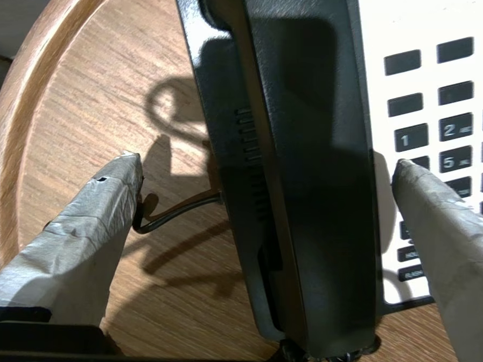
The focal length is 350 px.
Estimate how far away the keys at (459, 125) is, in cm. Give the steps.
Real size ≈ 1.2 cm
Endpoints: (440, 130), (471, 123)
Apparent size = sqrt((471 - 440)^2 + (130 - 123)^2) = 32 px
Depth = focal length * real size / apparent size = 350 * 1.2 / 32 = 13.1 cm
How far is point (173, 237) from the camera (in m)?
0.205
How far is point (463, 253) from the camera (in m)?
0.095
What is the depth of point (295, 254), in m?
0.133
